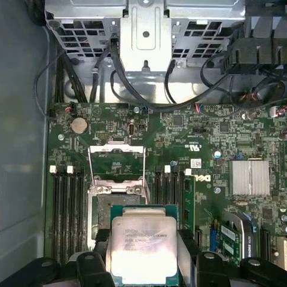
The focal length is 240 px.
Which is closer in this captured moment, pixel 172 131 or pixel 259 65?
pixel 259 65

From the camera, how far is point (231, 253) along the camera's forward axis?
237 millimetres

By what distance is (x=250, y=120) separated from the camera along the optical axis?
0.996 feet

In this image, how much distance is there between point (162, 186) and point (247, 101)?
0.487 ft

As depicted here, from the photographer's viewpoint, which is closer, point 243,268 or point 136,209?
point 243,268

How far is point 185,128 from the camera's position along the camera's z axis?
0.985 feet

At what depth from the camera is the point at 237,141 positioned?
30.1 cm

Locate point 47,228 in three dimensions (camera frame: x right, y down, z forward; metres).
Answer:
(-0.117, 0.104, 0.282)

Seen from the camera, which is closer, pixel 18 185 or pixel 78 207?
pixel 18 185

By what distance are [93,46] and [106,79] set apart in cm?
4.8

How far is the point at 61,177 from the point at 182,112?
0.170 metres

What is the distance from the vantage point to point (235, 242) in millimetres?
228

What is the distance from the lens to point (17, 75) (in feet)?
0.702

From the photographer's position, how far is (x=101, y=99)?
0.314m

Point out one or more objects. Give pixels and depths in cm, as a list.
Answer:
- square silver cpu (144, 247): 15.3 cm

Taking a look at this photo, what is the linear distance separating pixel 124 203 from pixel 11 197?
126 millimetres

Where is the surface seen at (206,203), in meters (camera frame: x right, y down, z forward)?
(0.076, 0.073, 0.293)

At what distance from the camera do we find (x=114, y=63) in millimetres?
232
